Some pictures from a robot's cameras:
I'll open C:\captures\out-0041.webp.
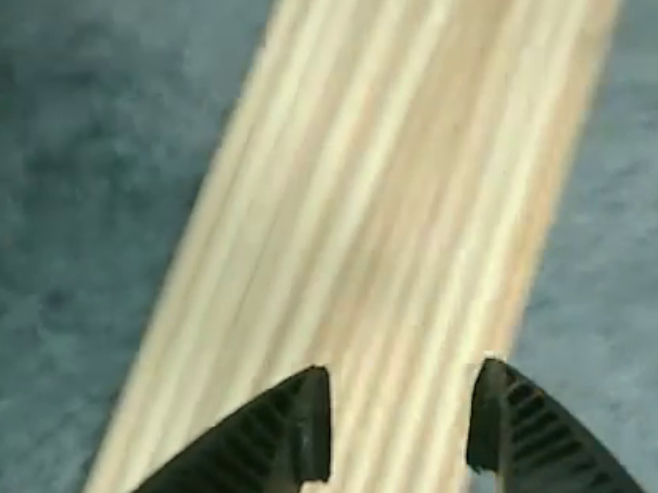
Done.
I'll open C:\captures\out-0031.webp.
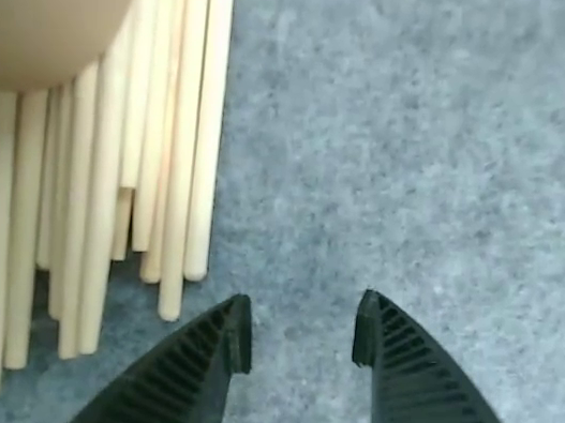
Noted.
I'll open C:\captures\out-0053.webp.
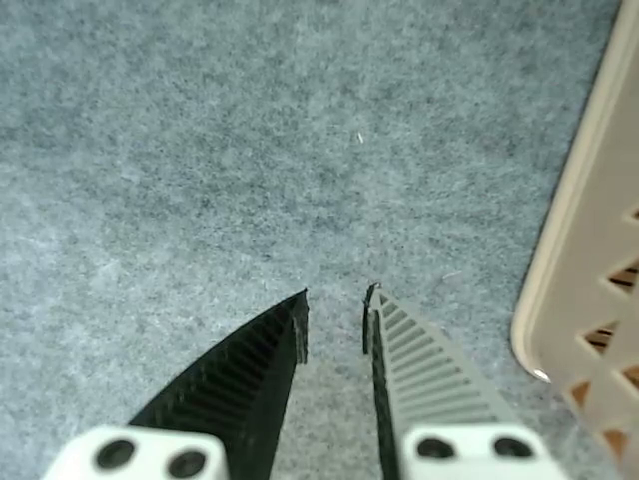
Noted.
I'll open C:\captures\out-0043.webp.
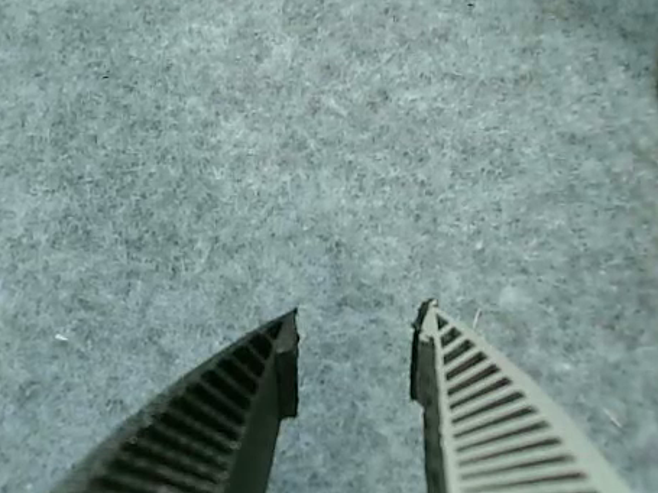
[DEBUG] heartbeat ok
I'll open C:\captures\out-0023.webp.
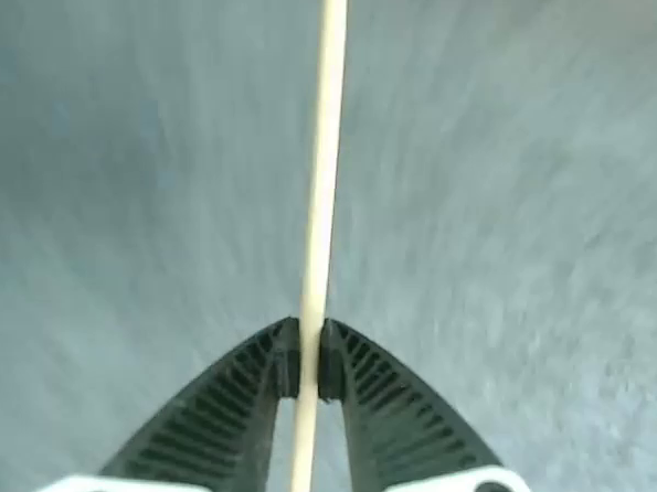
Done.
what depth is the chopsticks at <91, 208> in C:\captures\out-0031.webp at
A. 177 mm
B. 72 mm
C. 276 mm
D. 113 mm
D. 113 mm
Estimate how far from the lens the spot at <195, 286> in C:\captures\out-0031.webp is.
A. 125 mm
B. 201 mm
A. 125 mm
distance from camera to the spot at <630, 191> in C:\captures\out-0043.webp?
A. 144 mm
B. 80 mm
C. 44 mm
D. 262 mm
A. 144 mm
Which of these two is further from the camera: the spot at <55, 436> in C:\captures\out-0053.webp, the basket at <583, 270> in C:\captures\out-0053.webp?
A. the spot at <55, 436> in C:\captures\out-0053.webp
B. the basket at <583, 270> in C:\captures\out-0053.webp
A. the spot at <55, 436> in C:\captures\out-0053.webp
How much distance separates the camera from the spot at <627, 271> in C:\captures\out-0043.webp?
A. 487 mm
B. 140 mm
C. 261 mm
B. 140 mm
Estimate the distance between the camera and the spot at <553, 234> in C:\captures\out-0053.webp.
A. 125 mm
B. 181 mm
A. 125 mm
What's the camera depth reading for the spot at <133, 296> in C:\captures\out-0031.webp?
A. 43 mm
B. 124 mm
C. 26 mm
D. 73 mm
B. 124 mm
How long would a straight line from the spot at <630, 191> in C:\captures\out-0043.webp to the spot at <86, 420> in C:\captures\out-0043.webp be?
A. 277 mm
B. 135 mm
B. 135 mm
